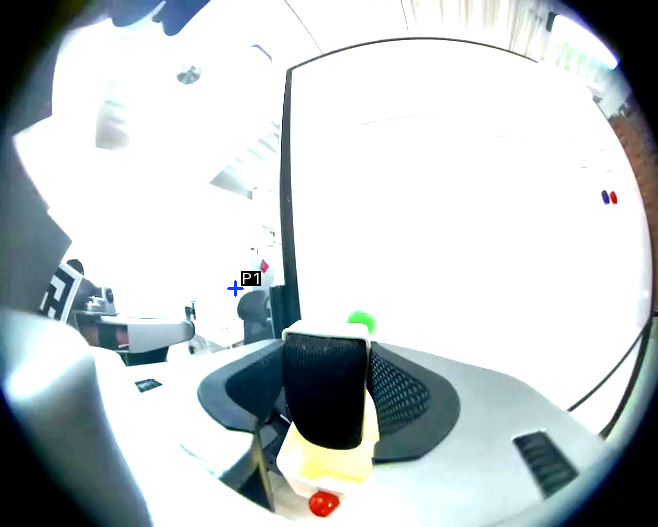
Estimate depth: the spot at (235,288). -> 1.93 metres.
